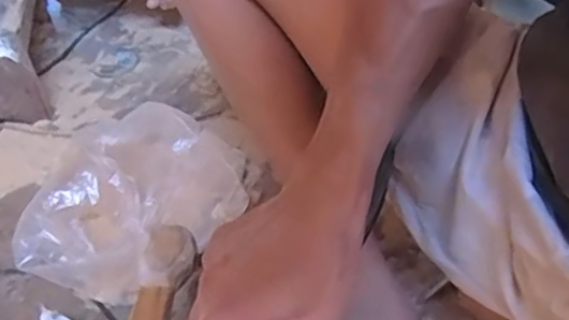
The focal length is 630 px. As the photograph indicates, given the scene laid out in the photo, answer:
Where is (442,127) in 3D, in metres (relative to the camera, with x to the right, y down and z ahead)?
(0.124, -0.026, 0.491)

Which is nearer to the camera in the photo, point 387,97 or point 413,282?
point 387,97

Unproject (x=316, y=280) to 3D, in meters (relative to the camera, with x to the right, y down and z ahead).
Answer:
(0.019, 0.072, 0.385)

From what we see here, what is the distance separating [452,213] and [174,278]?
0.813ft

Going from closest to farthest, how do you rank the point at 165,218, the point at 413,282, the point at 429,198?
the point at 429,198 → the point at 413,282 → the point at 165,218

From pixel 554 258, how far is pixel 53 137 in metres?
0.922

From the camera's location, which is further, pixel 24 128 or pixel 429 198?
pixel 24 128

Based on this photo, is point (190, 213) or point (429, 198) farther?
point (190, 213)

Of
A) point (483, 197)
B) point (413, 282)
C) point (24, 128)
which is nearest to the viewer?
point (483, 197)

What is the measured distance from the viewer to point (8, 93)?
109.0 centimetres

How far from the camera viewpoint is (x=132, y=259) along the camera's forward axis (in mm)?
836

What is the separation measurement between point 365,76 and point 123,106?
804 millimetres

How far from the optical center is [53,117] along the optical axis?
1150 mm

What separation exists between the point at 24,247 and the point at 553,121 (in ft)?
2.198

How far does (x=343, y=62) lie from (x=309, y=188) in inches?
4.02

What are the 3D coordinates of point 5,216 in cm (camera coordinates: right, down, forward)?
(-42.4, 8.4, 98.2)

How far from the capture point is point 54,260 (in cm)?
83.4

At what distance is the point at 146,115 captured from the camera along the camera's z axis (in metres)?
0.879

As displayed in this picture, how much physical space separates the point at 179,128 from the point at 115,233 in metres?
0.181

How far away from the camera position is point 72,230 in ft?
2.794

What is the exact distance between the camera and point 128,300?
2.653 feet

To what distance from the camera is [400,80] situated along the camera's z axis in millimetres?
426

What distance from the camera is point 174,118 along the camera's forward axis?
2.869 ft
